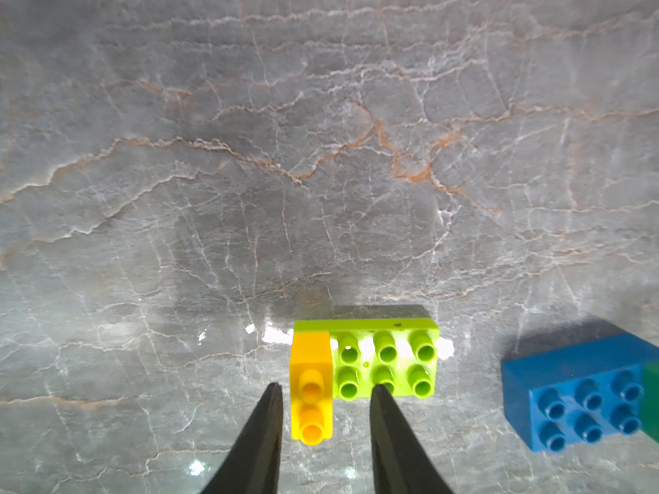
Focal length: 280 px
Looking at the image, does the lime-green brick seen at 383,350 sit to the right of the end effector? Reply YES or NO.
YES

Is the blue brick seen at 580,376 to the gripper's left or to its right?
right

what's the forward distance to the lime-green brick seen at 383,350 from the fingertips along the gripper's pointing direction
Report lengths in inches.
about 0.9 in

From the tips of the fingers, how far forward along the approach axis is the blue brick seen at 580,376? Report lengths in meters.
about 0.018 m

